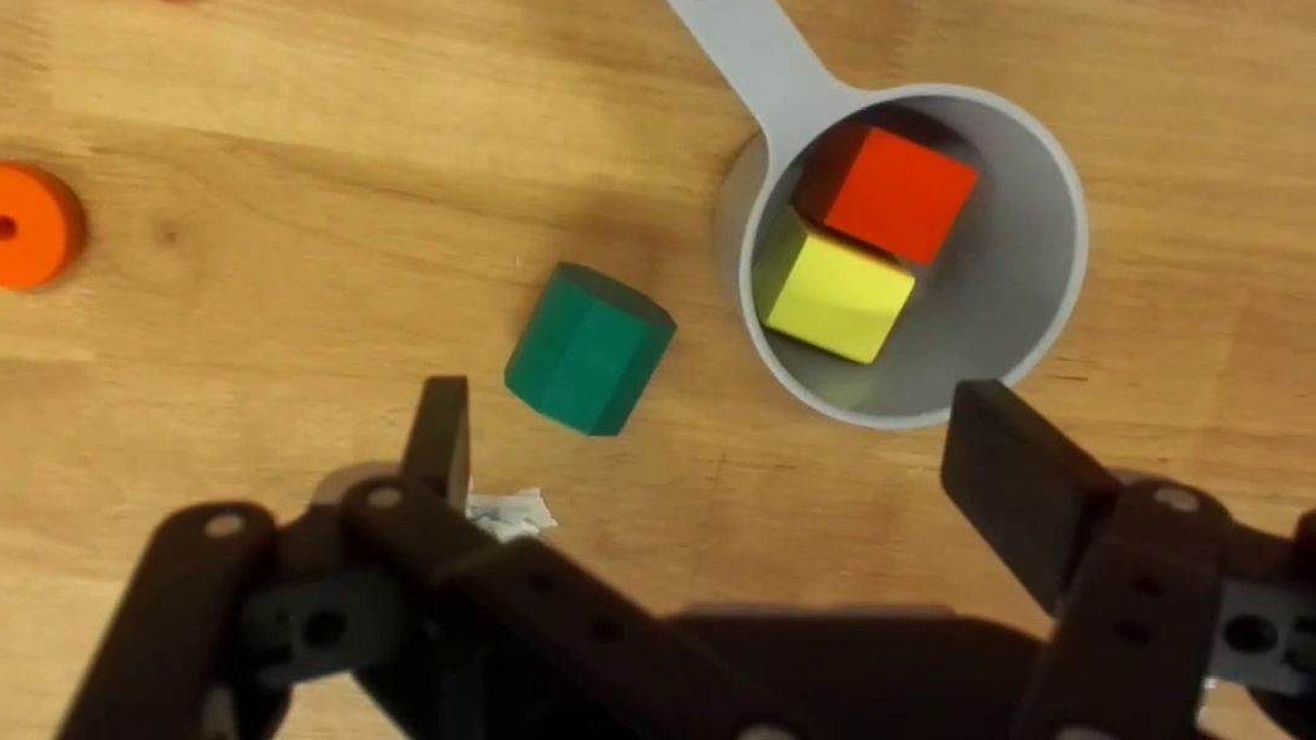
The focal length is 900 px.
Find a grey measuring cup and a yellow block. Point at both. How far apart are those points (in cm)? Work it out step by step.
Grey measuring cup: at (1012, 264), depth ≈ 24.1 cm
Yellow block: at (842, 294), depth ≈ 24.6 cm
Offset in the image plane ≈ 4.4 cm
Depth offset = 24.6 - 24.1 = 0.5 cm
Total distance = sqrt(offset in the image plane^2 + depth offset^2) = sqrt(4.4^2 + 0.5^2) = 4.4 cm
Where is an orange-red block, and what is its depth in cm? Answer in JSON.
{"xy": [901, 197], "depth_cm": 23.5}
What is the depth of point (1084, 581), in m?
0.092
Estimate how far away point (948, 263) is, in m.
0.267
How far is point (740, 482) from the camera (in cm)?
29.7
